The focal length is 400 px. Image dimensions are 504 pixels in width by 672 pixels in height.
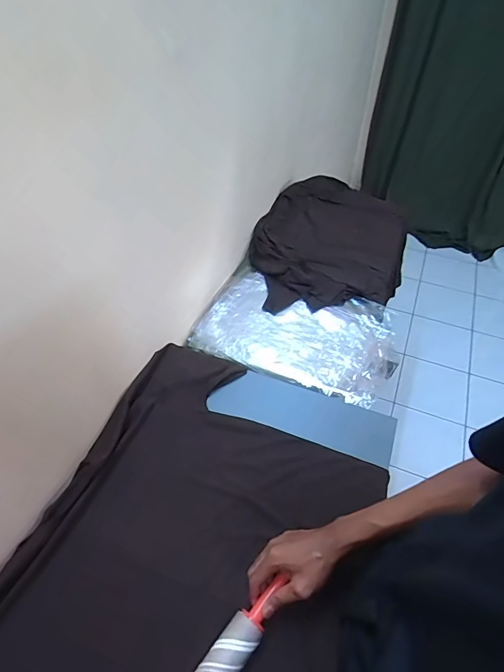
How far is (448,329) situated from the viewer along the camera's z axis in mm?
2174

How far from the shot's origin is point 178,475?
679 millimetres

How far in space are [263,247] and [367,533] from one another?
0.783 metres

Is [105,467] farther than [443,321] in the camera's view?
No

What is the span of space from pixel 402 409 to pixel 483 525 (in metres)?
1.446

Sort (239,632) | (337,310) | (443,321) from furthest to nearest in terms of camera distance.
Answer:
(443,321) > (337,310) > (239,632)

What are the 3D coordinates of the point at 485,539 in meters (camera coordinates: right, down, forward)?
(0.199, 0.174, 0.345)

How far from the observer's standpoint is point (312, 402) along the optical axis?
0.798 metres

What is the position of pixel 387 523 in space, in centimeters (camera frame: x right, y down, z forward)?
(17.7, 24.5, 52.6)

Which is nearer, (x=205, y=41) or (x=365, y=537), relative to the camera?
(x=365, y=537)

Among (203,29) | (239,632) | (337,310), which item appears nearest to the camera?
(239,632)

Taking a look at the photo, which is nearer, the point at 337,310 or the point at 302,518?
the point at 302,518

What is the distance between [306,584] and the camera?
1.699 feet

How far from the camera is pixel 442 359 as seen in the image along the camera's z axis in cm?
200.1

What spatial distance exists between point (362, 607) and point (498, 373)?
72.51 inches

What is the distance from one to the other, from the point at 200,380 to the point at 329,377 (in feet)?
0.908

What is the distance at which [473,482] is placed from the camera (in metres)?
0.496

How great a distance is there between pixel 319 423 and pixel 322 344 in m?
0.215

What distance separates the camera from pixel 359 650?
17.30 inches

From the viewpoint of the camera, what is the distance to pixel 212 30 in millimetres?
1137

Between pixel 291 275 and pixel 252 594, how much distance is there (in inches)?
27.82

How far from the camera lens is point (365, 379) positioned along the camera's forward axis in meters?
0.877

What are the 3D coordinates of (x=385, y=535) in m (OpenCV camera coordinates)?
(0.173, 0.257, 0.522)
